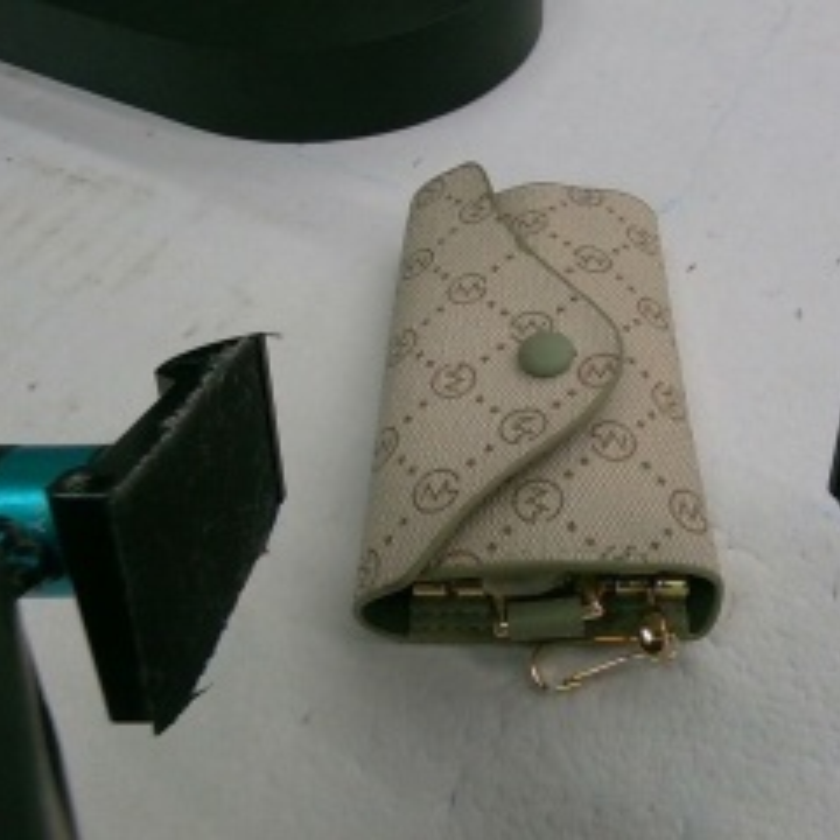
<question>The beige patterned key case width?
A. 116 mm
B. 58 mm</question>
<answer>B</answer>
